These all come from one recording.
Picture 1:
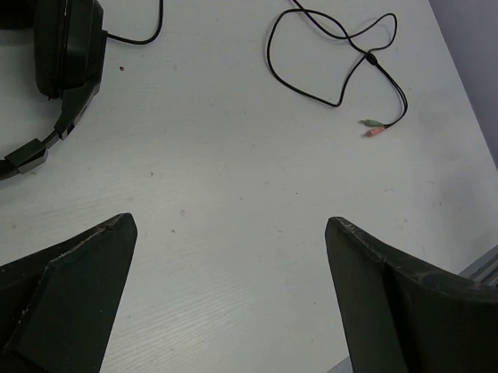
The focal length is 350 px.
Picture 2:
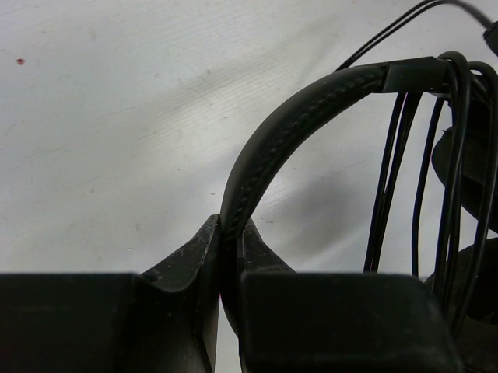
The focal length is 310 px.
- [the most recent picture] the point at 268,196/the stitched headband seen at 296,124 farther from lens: The point at 268,196
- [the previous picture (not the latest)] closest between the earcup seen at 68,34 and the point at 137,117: The earcup seen at 68,34
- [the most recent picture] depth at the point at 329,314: 3.1 cm
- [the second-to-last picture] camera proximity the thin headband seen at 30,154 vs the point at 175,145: The thin headband seen at 30,154
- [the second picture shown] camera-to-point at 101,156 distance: 23.6 cm
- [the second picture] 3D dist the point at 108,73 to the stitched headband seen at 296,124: 18.7 cm
